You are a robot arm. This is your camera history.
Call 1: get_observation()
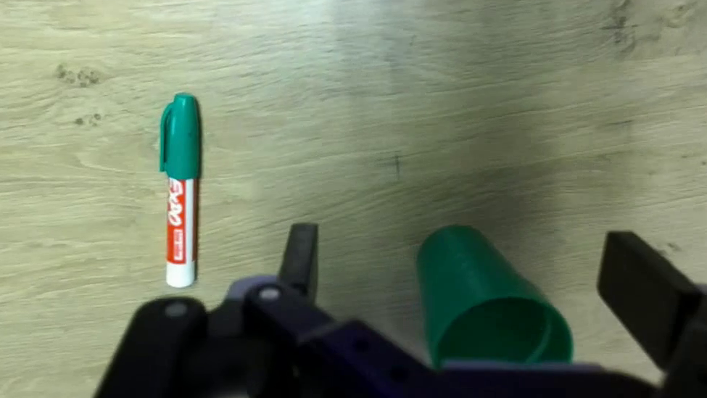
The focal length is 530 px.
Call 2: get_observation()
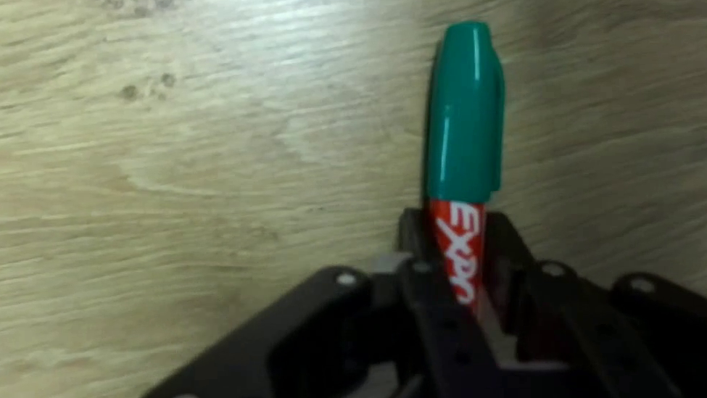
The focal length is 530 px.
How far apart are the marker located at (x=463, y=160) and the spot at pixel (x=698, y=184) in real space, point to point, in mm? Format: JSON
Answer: {"estimate_mm": 98}
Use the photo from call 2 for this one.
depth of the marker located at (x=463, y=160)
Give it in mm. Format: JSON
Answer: {"estimate_mm": 154}
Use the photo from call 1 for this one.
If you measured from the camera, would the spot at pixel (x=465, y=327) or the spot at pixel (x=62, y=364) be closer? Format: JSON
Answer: {"estimate": "spot at pixel (x=465, y=327)"}
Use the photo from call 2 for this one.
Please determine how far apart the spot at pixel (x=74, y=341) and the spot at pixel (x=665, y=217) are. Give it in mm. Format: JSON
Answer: {"estimate_mm": 205}
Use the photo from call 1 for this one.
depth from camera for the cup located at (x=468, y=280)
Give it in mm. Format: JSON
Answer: {"estimate_mm": 288}
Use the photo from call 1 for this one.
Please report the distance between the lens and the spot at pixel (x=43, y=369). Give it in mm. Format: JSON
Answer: {"estimate_mm": 378}
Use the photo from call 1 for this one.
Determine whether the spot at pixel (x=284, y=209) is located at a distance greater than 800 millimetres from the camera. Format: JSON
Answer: {"estimate": false}
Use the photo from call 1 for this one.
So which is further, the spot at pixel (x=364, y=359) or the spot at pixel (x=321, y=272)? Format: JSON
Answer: {"estimate": "spot at pixel (x=321, y=272)"}
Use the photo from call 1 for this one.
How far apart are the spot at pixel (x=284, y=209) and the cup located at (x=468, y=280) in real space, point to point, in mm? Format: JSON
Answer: {"estimate_mm": 132}
